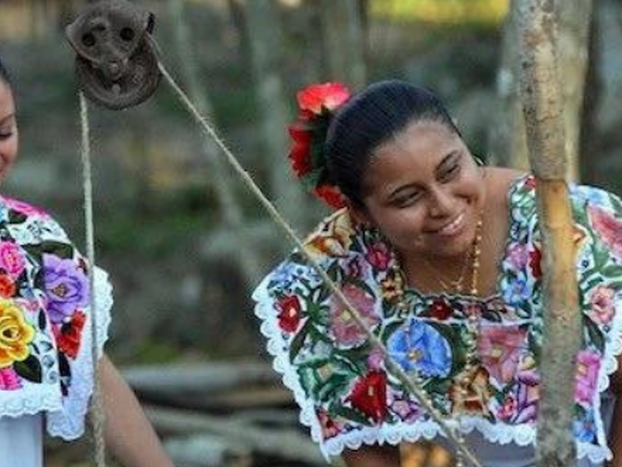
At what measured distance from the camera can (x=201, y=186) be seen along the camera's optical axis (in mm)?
20932

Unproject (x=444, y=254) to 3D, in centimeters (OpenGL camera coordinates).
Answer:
(20, -3, -721)

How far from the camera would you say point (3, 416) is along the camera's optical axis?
7.95 metres

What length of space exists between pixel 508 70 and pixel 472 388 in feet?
10.6

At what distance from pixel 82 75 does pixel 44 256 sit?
4.33 ft

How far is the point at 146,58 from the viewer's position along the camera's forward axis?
6907 mm

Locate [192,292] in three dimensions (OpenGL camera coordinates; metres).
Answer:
(-0.46, -0.23, -18.17)

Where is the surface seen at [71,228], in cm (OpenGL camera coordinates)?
(-102, 2, -2009)

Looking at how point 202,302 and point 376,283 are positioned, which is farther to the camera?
point 202,302

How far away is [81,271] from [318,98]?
99 centimetres

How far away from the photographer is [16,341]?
7932 mm

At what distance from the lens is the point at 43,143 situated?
22.4m

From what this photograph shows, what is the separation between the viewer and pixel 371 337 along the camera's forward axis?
21.4 feet

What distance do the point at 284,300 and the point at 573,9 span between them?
3.08m

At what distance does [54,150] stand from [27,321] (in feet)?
46.5

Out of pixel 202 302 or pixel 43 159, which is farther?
pixel 43 159

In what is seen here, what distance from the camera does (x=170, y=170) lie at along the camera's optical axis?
70.6 ft

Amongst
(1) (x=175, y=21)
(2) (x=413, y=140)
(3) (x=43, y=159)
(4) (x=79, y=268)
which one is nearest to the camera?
(2) (x=413, y=140)

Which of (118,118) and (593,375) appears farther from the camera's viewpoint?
(118,118)

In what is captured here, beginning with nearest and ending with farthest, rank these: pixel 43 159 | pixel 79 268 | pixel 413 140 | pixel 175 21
pixel 413 140, pixel 79 268, pixel 175 21, pixel 43 159

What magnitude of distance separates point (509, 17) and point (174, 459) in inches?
143

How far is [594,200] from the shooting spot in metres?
7.25

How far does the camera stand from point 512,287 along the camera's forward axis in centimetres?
723
